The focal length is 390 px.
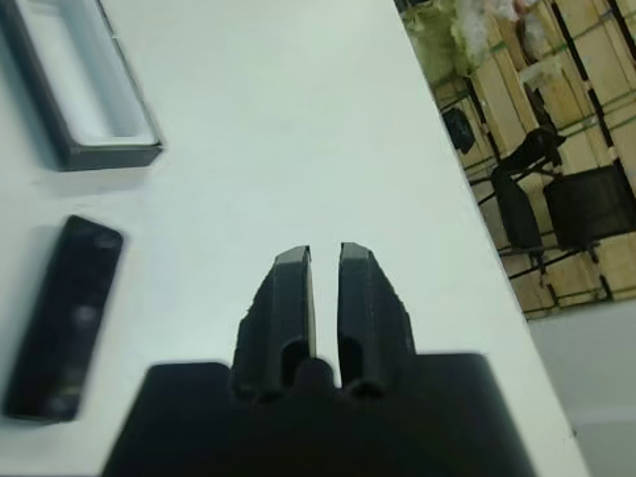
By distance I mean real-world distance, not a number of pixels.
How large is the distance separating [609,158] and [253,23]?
2.555m

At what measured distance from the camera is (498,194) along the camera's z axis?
85.43 inches

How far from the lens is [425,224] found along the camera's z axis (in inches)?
18.91

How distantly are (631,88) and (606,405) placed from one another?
181.2 cm

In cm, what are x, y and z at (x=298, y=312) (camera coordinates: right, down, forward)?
(-0.4, 1.6, 8.3)

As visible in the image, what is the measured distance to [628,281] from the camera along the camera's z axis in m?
2.205

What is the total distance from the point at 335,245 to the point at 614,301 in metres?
2.612

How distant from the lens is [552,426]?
556mm

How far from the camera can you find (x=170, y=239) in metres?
0.229

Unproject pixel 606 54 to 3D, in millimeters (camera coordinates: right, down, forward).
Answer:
(1629, -1036, 2239)

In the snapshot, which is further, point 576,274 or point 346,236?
point 576,274

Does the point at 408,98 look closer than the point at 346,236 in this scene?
No

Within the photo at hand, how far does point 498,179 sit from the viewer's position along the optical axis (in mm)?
2181

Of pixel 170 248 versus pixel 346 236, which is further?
pixel 346 236

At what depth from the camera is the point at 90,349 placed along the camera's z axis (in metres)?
0.164

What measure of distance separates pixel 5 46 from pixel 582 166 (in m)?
2.744

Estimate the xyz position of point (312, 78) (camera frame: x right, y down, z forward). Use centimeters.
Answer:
(-0.5, -15.8, 40.3)

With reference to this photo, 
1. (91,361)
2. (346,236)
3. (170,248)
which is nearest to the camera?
(91,361)

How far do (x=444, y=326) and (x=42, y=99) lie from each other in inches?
15.51

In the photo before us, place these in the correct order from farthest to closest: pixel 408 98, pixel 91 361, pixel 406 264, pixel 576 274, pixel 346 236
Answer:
pixel 576 274
pixel 408 98
pixel 406 264
pixel 346 236
pixel 91 361

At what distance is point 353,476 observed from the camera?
0.145 ft

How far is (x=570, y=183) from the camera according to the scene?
2.111 metres

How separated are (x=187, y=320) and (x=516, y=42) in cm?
280.8
